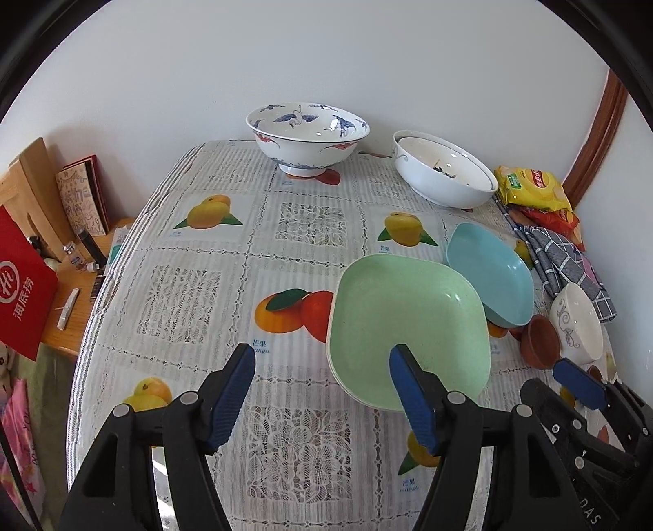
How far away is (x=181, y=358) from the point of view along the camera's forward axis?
183mm

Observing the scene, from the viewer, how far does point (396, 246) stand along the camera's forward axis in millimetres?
286

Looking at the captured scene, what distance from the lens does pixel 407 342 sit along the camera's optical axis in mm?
211

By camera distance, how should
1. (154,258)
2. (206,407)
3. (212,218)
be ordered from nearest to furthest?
(206,407), (154,258), (212,218)

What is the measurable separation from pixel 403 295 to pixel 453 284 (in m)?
0.05

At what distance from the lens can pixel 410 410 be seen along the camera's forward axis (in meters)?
0.08

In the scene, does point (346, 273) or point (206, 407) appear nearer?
point (206, 407)

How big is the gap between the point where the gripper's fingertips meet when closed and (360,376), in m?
0.08

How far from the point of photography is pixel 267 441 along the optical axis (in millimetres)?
159

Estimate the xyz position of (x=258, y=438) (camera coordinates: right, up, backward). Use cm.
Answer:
(-4.8, -11.5, -15.9)

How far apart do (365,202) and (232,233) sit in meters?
0.18

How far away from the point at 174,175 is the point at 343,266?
0.31m

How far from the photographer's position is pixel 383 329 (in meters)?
0.22

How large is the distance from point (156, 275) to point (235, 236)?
0.323 feet

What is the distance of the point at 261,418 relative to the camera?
0.552 ft

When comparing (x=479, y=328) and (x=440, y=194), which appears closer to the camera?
(x=479, y=328)

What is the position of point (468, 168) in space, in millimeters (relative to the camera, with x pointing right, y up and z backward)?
(276, 219, -380)

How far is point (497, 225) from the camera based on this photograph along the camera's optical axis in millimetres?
368

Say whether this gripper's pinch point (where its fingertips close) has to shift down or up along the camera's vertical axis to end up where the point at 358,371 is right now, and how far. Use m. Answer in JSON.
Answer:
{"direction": "down", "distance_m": 0.035}

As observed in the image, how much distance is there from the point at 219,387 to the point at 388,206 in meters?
0.32

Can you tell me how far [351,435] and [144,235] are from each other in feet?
1.03

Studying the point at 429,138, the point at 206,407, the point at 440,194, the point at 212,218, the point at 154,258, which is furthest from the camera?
the point at 429,138

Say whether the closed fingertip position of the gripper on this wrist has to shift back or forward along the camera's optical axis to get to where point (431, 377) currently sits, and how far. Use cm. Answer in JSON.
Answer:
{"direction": "back", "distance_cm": 4.6}

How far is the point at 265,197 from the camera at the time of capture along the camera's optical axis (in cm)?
31.0

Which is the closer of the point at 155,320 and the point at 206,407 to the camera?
the point at 206,407

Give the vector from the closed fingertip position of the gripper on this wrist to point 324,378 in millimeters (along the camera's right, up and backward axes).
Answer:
(2, -41, -64)

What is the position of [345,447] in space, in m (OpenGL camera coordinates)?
(0.017, -0.124, -0.163)
